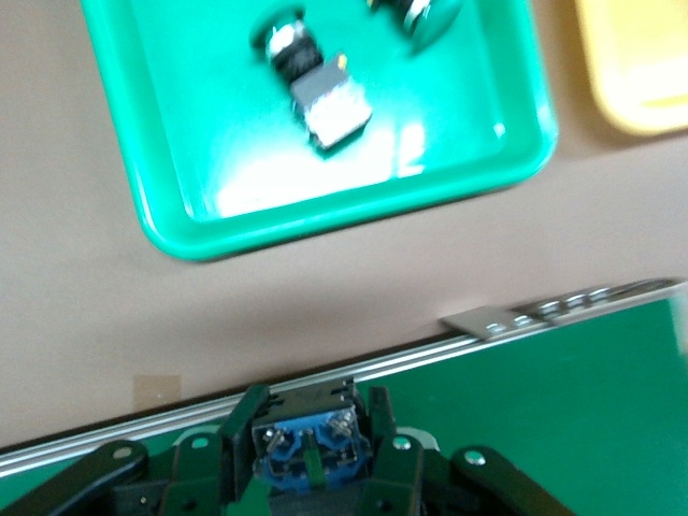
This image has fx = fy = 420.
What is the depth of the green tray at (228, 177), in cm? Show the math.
Actual size: about 25.2 cm
Edge pixels: (119, 135), (536, 40)
Size in the image = sqrt((536 - 119)^2 + (135 - 40)^2) = 428 px
Distance from the camera = focal length * actual size / size in the image = 420 * 25.2 / 428 = 24.7 cm
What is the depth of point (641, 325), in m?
0.21
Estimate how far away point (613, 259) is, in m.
0.28
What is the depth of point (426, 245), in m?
0.27
